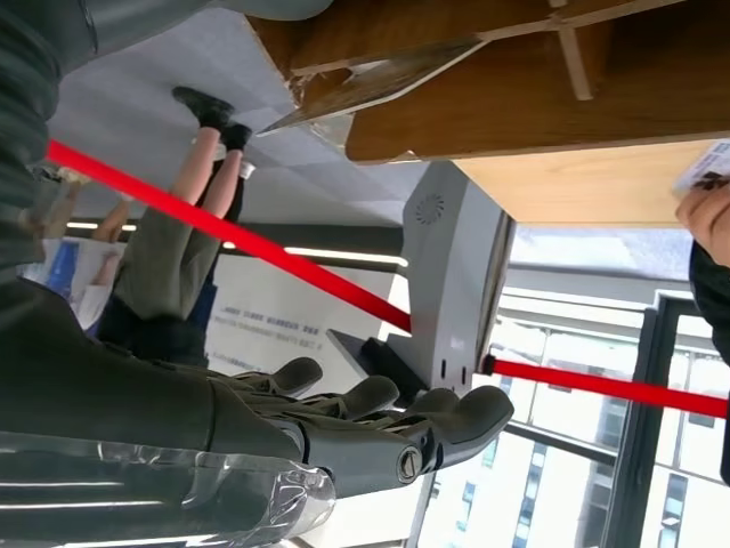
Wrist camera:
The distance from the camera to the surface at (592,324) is 388 centimeters.
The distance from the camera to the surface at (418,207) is 146 centimeters.
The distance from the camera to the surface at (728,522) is 292 centimeters.
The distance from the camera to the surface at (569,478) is 361 centimeters.
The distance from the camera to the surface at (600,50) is 14 centimeters.
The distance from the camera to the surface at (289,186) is 343 centimeters.
